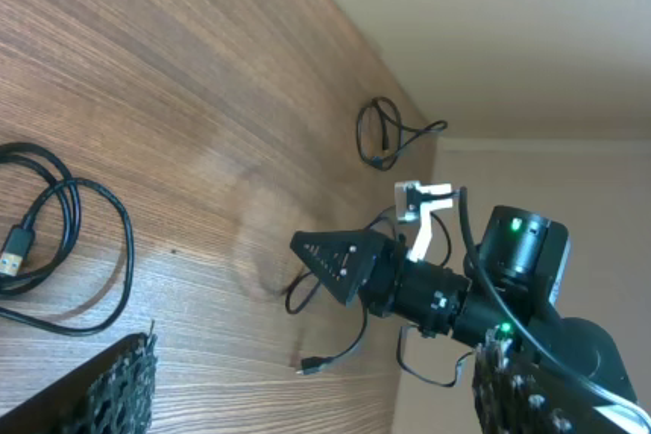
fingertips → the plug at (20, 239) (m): 0.297
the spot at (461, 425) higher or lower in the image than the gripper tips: lower
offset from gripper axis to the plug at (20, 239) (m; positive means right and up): -0.196, -0.098
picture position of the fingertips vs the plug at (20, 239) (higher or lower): lower
